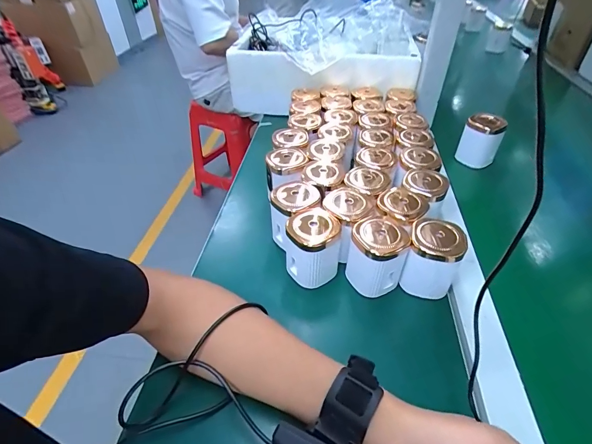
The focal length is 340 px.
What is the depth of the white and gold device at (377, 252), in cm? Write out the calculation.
Edges: (376, 217), (376, 297)
Real size ≈ 9.0 cm
Size in the image = 297 - 217 = 80 px
Depth = focal length * real size / size in the image = 340 * 9.0 / 80 = 38.2 cm
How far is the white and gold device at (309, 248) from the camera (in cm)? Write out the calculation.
Edges: (313, 208), (313, 288)
Real size ≈ 9.1 cm
Size in the image = 288 - 208 = 80 px
Depth = focal length * real size / size in the image = 340 * 9.1 / 80 = 38.7 cm
